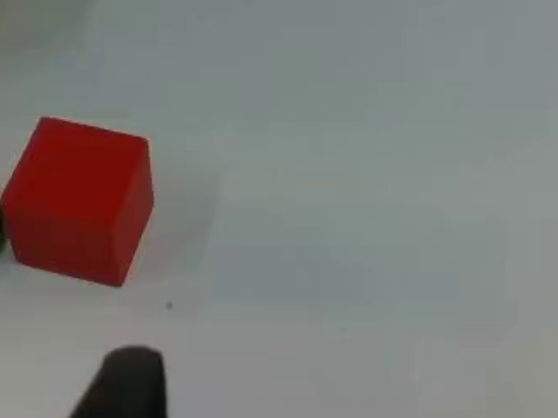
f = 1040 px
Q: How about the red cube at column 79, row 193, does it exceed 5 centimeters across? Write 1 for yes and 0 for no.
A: 1
